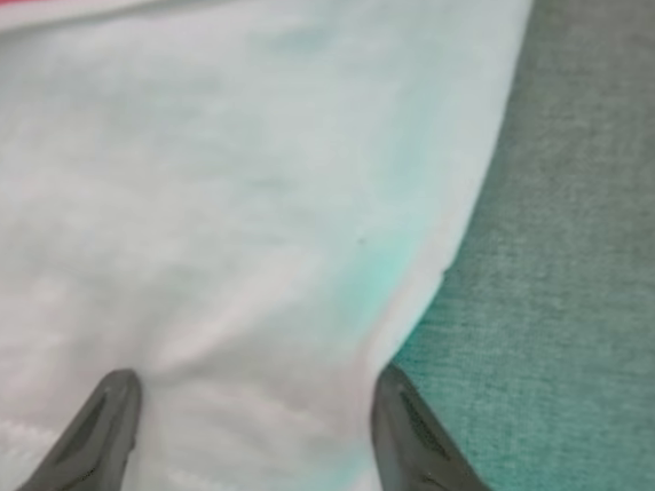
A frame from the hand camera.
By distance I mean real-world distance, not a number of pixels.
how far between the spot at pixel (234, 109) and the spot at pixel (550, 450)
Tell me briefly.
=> 8.1 centimeters
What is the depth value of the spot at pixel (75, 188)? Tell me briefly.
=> It's roughly 10.0 centimeters from the lens.
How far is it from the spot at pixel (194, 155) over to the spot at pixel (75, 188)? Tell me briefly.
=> About 2.3 centimeters.
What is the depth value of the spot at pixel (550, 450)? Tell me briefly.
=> The camera is 9.9 centimeters from the spot at pixel (550, 450).
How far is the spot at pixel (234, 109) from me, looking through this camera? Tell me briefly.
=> It's 10.4 centimeters away.
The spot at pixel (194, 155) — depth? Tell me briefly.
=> About 10.2 centimeters.
